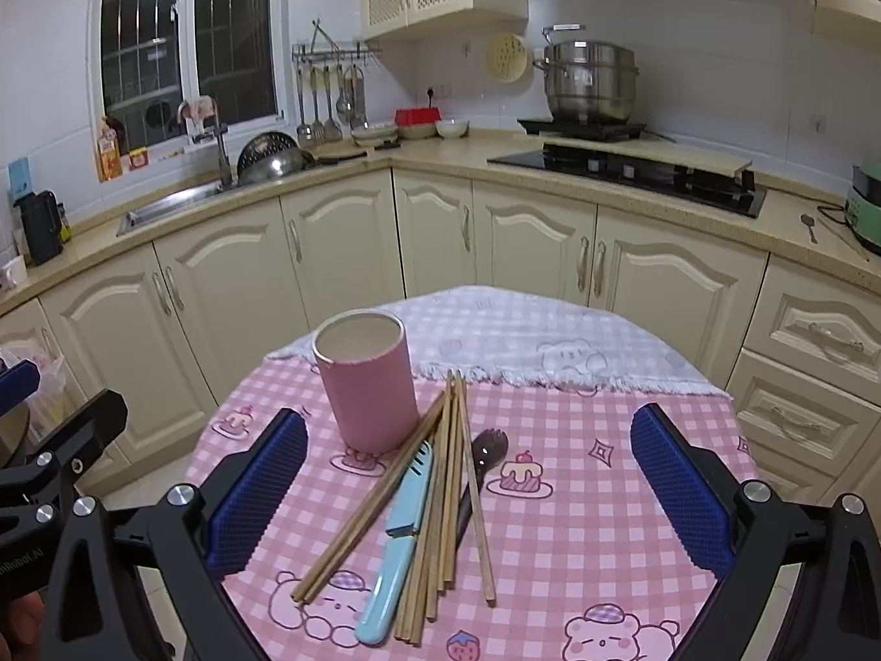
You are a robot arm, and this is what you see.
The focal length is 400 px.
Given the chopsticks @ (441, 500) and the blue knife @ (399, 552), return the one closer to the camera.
The blue knife.
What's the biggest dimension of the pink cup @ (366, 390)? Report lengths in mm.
~139mm.
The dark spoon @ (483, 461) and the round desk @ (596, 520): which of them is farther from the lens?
The dark spoon.
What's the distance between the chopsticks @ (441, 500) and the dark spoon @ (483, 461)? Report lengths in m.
~0.058m.
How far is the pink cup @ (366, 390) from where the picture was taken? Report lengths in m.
~0.309m.
